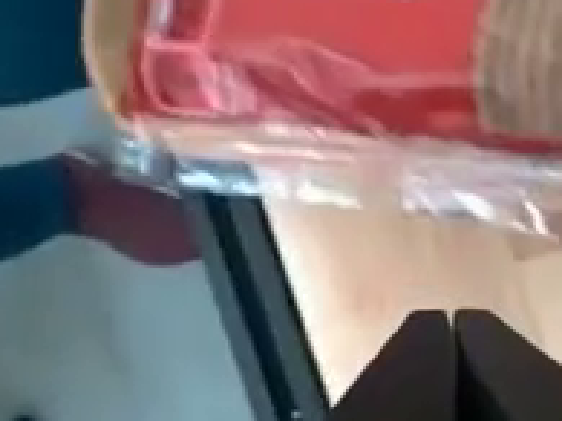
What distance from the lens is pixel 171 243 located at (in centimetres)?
113.2

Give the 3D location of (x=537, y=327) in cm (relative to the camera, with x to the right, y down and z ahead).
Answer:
(5.5, 2.5, 19.7)

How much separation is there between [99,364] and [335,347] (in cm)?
104.3

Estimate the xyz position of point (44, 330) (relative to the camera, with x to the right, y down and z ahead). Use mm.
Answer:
(-305, 156, 1264)

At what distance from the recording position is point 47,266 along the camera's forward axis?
1250 mm

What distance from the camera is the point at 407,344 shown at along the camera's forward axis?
0.09 m

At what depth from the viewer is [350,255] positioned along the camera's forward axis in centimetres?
21.8

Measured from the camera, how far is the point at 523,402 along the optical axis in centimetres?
7.9

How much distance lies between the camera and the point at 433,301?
20.9cm

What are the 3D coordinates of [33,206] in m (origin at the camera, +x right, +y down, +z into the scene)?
(-0.272, -0.005, 1.073)

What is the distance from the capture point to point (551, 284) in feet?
0.64

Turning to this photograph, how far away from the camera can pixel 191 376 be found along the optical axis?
45.33 inches

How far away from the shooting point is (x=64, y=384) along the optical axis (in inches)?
49.45
